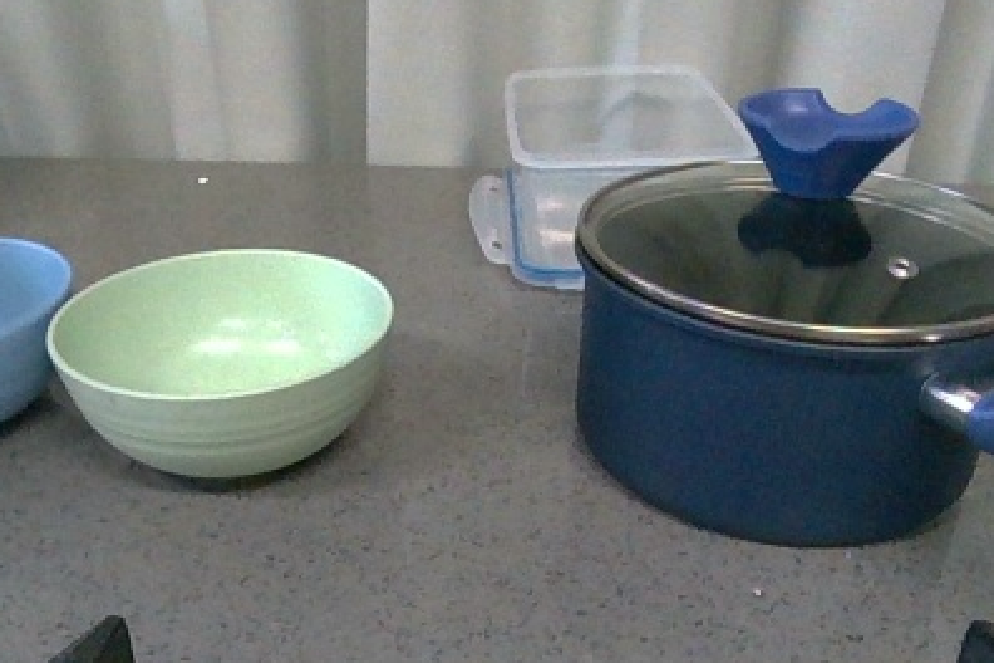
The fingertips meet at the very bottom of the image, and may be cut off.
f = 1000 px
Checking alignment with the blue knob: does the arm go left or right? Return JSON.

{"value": "right"}

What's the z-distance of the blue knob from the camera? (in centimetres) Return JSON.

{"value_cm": 33.6}

